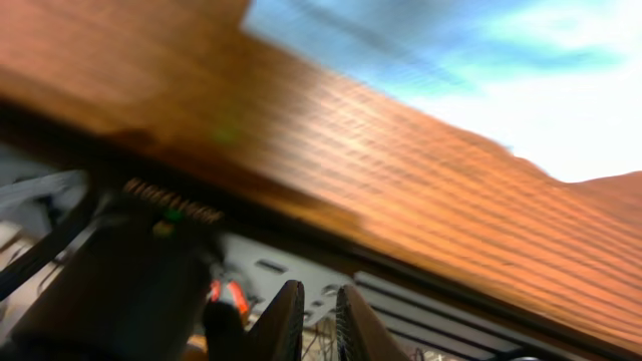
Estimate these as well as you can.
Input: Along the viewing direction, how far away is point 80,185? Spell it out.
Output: Fifteen centimetres.
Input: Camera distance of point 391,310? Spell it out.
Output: Twenty centimetres.
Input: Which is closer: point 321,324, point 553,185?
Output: Point 553,185.
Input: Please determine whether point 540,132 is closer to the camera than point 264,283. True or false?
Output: True.
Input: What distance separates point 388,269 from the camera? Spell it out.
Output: Nineteen centimetres.
